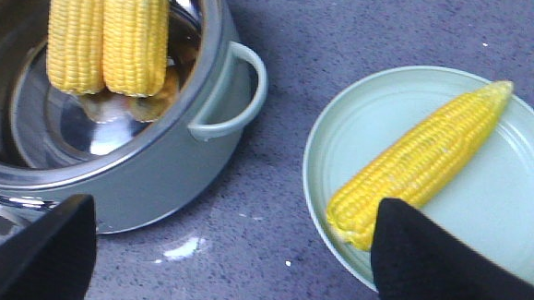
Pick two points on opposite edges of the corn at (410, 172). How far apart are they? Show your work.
True span: about 17.9 cm
Edge pixels: (337, 232), (512, 89)
Span in the image = sqrt((512 - 337)^2 + (232 - 89)^2) = 226 px
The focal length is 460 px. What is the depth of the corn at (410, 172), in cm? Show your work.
Distance = focal length * true span / span in the image = 460 * 17.9 / 226 = 36.4 cm
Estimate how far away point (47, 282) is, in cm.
9.2
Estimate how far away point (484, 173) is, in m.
0.37
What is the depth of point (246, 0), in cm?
50.1
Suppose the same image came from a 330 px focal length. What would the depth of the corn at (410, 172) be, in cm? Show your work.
Distance = focal length * true span / span in the image = 330 * 17.9 / 226 = 26.1 cm
